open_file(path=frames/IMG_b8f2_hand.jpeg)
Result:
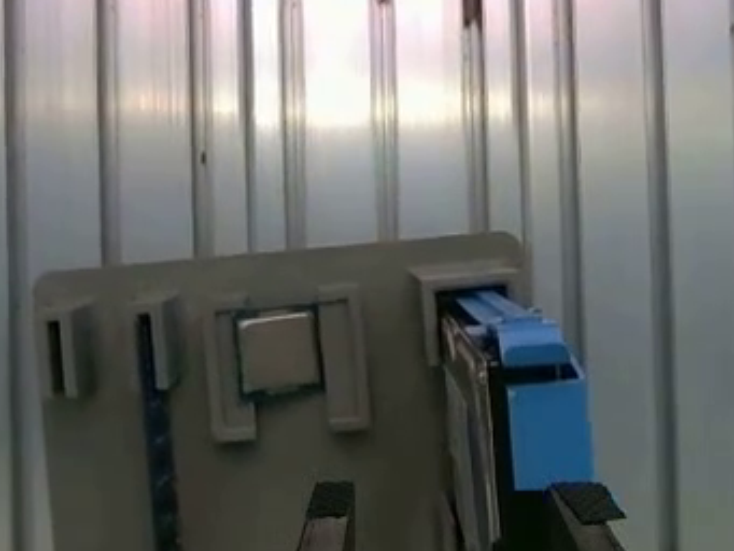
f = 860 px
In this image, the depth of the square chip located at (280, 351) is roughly 14.1 inches.
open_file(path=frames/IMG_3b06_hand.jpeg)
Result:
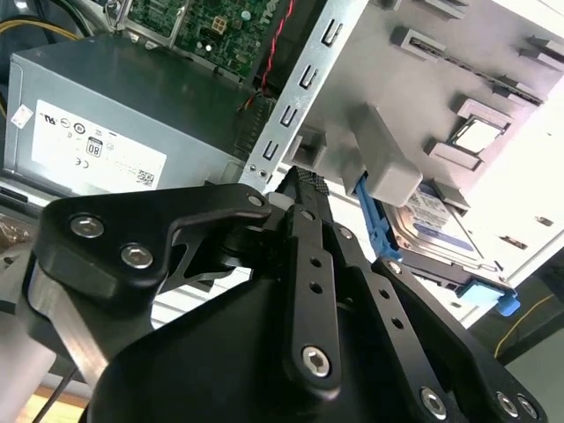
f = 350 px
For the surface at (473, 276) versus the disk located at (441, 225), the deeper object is the disk located at (441, 225).
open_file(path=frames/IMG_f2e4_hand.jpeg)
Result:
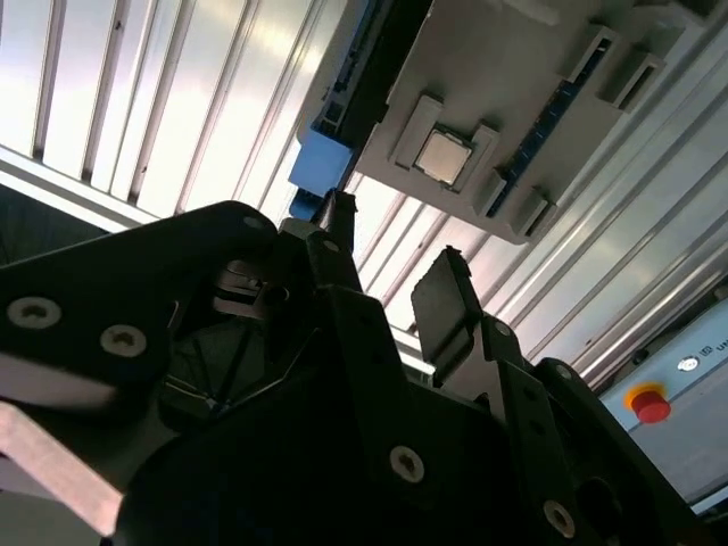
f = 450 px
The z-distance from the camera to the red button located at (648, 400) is 15.8 inches.
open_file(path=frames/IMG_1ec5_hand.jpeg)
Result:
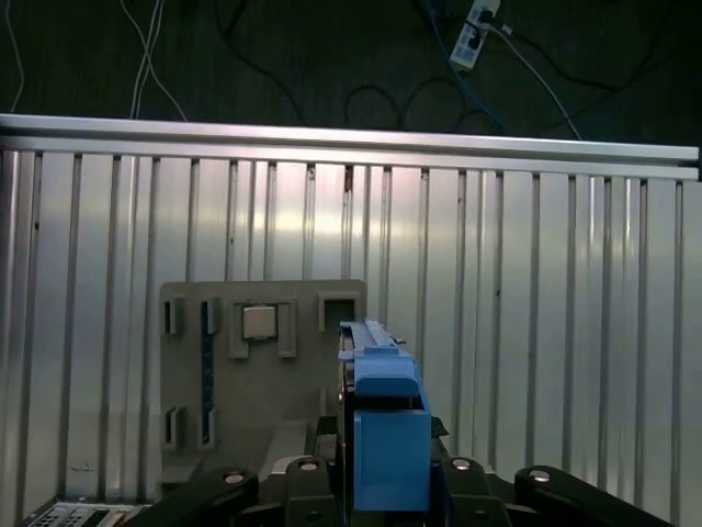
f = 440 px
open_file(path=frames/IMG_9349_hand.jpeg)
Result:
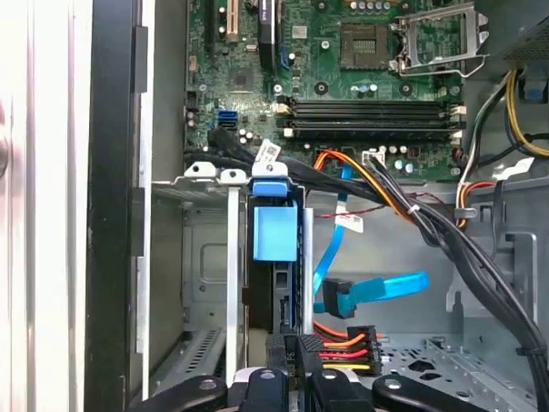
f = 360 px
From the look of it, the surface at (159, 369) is 9.1 inches from the camera.
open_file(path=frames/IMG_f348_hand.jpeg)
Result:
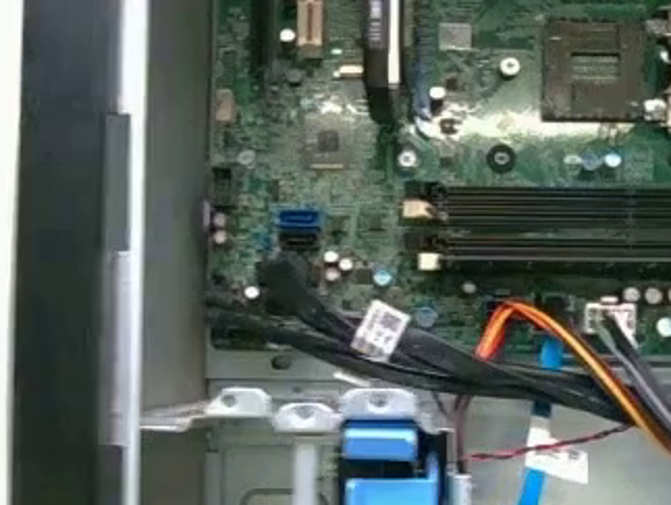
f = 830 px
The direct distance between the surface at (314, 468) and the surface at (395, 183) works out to 6.7 inches.
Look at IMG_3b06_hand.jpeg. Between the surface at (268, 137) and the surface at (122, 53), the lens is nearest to the surface at (268, 137).
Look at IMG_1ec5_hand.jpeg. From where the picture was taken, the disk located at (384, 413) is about 4.6 inches away.
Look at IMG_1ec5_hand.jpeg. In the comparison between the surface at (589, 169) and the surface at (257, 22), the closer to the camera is the surface at (589, 169).
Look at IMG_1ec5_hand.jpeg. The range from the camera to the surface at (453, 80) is 51.5 inches.
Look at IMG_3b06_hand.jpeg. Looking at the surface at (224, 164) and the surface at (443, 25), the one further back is the surface at (443, 25).
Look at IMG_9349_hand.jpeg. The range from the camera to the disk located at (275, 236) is 6.9 inches.
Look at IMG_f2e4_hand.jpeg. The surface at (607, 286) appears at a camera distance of 16.0 inches.
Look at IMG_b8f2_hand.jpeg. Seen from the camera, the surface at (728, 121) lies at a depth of 14.5 inches.
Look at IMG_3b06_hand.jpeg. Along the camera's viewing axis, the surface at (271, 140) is 7.5 inches out.
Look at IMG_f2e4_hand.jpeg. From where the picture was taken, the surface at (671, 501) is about 3.4 inches away.
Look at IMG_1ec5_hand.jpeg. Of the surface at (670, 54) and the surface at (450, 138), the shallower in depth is the surface at (450, 138).
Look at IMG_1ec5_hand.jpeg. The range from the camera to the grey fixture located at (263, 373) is 17.2 inches.
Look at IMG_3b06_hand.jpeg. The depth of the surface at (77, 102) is 7.8 inches.
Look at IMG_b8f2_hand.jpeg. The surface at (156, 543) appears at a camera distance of 13.7 inches.
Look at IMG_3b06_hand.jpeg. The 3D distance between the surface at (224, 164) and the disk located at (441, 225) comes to 7.9 inches.
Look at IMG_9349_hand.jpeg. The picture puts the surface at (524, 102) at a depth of 13.0 inches.
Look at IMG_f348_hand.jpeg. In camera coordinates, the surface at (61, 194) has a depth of 7.5 inches.
